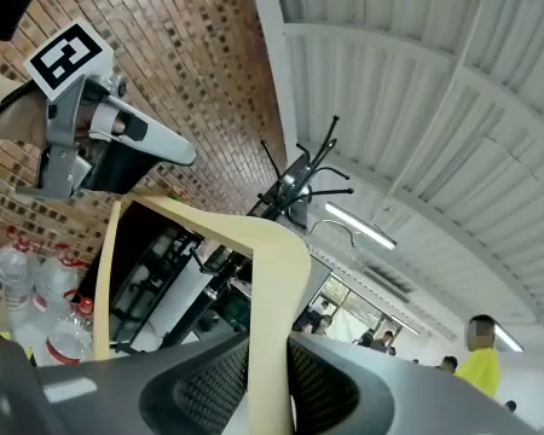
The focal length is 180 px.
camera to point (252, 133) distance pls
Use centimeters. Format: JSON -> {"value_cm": 159.0}
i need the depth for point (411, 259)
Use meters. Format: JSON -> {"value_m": 2.606}
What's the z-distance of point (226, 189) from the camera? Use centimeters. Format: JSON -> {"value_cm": 170.5}
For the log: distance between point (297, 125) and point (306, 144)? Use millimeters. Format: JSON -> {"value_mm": 276}
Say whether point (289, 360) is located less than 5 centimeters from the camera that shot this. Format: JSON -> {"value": false}
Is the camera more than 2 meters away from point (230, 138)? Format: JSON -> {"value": false}
